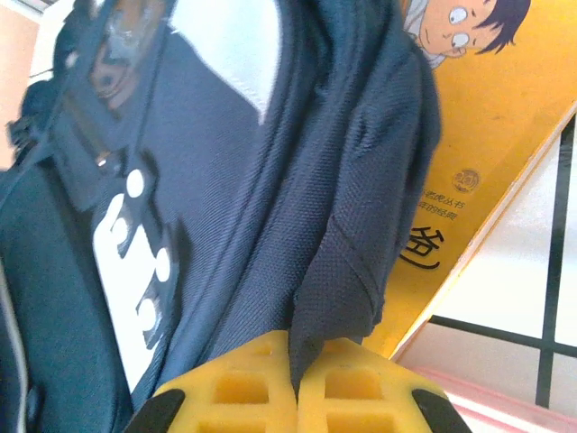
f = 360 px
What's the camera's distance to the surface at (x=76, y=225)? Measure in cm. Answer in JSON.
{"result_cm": 23.5}
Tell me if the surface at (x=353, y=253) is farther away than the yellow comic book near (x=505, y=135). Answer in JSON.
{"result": false}
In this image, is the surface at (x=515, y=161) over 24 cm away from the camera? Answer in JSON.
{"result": false}
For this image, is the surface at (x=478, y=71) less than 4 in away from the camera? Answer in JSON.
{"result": false}
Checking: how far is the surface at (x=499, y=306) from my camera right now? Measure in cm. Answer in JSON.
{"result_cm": 14.0}
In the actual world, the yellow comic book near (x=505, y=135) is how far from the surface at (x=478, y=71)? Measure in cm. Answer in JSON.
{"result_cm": 3.0}
